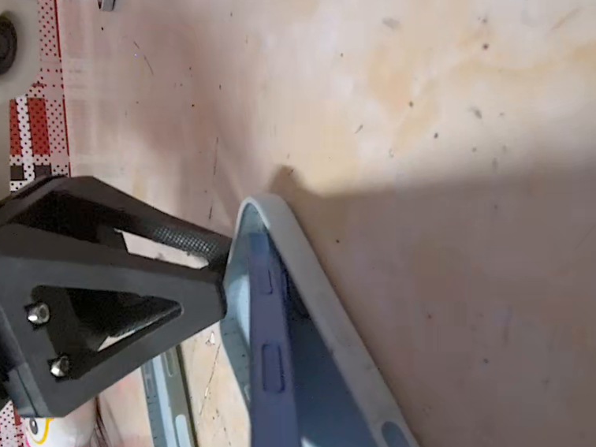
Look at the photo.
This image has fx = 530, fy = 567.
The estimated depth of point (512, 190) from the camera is 10 centimeters.
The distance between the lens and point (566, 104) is 9 centimeters.
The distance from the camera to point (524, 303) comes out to 10 centimeters.
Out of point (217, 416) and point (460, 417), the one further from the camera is point (217, 416).
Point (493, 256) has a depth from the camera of 10 centimeters.
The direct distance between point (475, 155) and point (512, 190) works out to 1 centimeter.
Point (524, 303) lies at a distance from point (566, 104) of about 3 centimeters.
